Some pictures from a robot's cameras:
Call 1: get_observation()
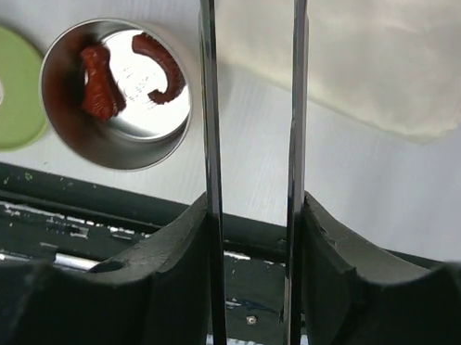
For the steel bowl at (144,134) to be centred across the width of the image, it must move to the right.
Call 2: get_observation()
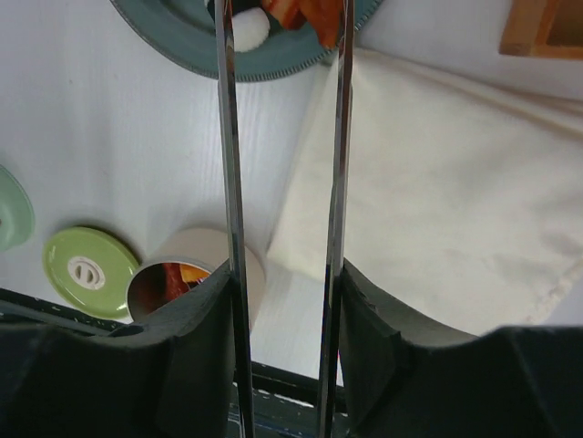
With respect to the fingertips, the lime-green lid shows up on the left side of the frame.
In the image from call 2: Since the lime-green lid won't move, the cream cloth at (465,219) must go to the left in the image to meet it.
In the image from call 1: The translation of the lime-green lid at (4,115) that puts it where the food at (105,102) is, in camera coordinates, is 4.0 inches to the right, 0.3 inches up and 0.8 inches back.
